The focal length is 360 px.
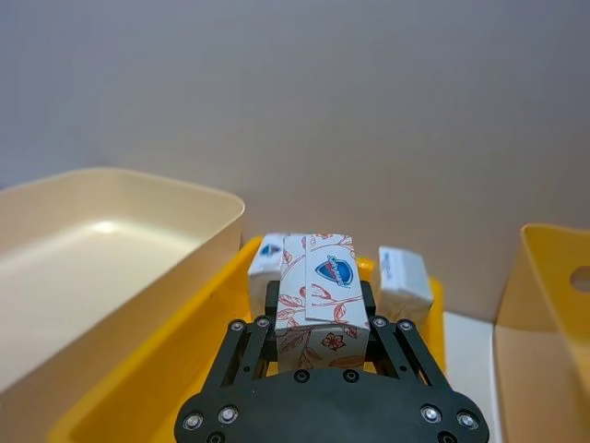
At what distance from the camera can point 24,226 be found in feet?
1.346

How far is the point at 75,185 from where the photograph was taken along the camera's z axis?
1.513 ft

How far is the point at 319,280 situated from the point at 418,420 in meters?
0.064

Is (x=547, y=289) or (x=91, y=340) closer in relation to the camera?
(x=91, y=340)

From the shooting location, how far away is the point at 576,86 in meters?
0.290

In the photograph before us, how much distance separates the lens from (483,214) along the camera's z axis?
0.351m

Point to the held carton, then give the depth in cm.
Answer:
[318,287], 15.0 cm

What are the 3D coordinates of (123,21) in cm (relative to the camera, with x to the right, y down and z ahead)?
(-19.5, -22.4, 40.3)

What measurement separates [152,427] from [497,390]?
0.881ft

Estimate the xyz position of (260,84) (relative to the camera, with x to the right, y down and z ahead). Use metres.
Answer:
(-0.038, -0.143, 0.376)

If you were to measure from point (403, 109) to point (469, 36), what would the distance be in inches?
3.04

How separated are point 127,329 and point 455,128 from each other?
317 millimetres

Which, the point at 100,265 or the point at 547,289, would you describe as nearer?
the point at 547,289

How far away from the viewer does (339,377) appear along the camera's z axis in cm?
11.9

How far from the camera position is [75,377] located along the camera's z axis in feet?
0.700

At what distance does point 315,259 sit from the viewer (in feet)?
0.528

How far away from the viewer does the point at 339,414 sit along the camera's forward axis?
4.24 inches

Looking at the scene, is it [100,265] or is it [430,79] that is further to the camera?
[100,265]
